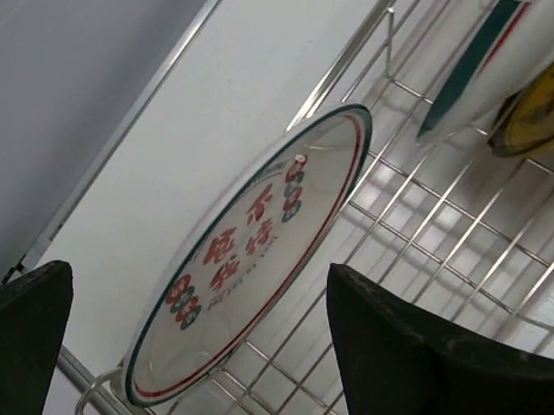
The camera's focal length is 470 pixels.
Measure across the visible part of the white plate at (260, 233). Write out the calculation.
Real size: about 18.0 cm
Edge pixels: (130, 401), (358, 105)
Apparent size = sqrt((358 - 130)^2 + (401 - 105)^2) = 374 px
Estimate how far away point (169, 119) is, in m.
0.432
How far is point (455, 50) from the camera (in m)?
0.351
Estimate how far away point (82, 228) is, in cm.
44.8
